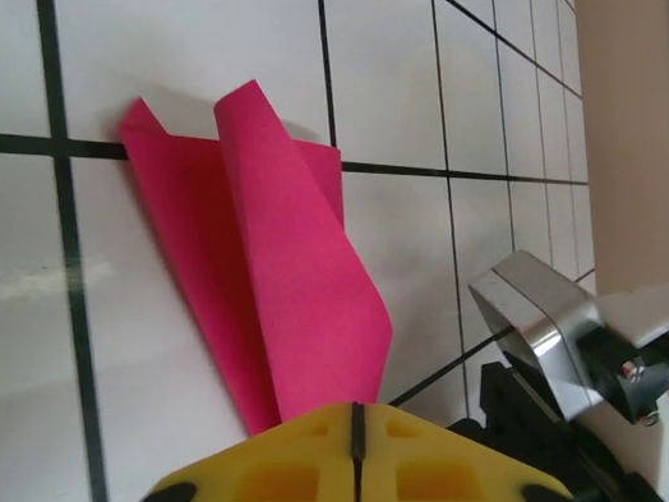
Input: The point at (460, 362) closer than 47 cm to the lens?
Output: yes
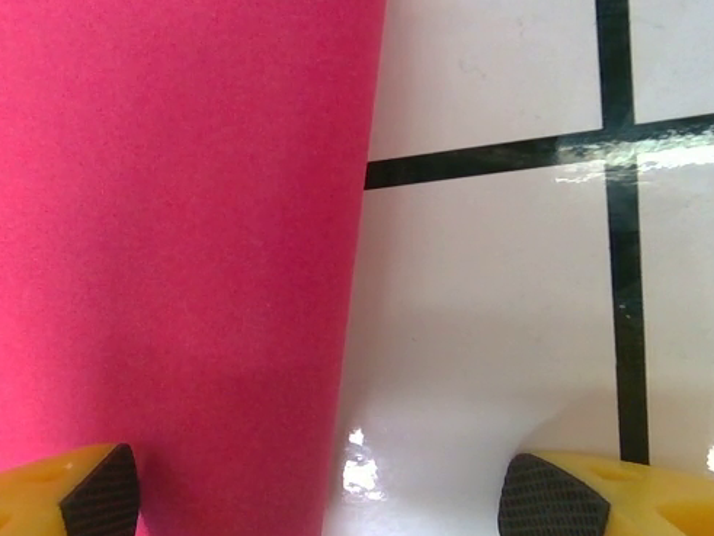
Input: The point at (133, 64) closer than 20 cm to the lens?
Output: yes
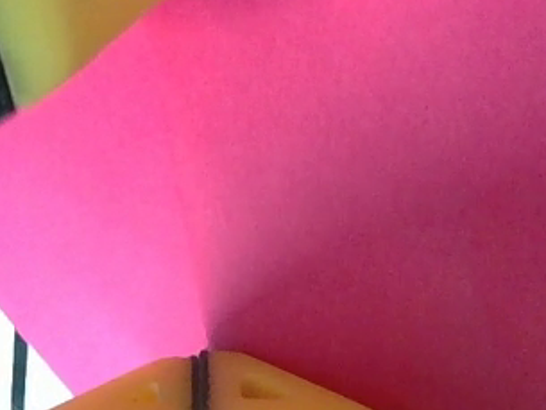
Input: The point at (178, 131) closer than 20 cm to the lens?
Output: yes
